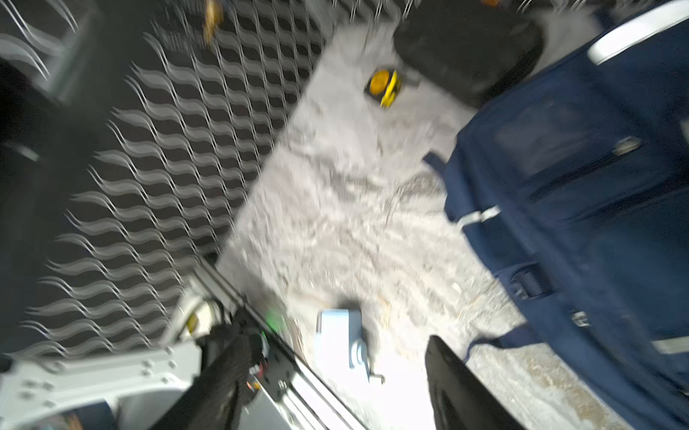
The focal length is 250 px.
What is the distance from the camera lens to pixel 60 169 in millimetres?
421

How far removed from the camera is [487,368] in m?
0.35

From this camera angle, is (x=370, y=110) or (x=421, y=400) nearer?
(x=421, y=400)

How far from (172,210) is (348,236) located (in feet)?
1.40

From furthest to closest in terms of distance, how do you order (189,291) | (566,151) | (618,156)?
(189,291) > (566,151) > (618,156)

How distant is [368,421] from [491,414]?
41.8cm

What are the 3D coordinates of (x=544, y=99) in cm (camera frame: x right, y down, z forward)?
(25.9, -13.9, 32.9)

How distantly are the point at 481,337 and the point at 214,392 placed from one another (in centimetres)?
38.9

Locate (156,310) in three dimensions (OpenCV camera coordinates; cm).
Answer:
(-47.0, 22.3, 62.7)

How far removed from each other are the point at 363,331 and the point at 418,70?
475mm

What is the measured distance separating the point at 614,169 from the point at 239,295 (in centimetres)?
64.9

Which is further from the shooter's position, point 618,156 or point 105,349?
point 105,349

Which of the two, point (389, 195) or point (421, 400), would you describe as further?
point (389, 195)

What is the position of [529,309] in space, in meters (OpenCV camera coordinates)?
(0.219, 0.104, 0.306)

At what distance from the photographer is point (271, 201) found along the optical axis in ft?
2.08

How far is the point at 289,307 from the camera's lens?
51.8 cm

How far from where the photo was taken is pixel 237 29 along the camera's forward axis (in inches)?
23.44

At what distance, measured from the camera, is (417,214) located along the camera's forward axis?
0.45 metres

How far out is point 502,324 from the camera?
0.36m

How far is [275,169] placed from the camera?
0.66 m

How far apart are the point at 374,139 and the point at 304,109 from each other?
24.8 centimetres

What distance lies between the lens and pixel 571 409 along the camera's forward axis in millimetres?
306

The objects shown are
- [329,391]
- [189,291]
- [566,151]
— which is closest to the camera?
[566,151]
